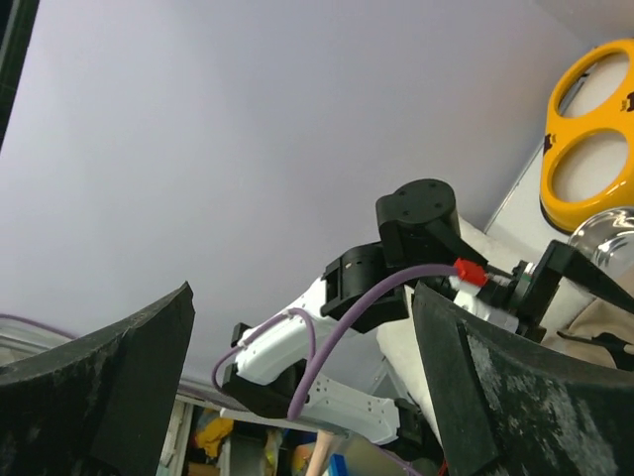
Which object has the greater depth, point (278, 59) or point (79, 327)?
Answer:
Point (79, 327), I'd say.
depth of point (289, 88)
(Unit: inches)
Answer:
It's about 28 inches away.
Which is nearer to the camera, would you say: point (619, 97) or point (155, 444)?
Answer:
The closer one is point (155, 444).
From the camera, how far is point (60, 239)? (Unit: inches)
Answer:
29 inches.
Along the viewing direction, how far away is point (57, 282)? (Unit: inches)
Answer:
Estimated at 31 inches.
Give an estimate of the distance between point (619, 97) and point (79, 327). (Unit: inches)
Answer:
Straight line: 43 inches.
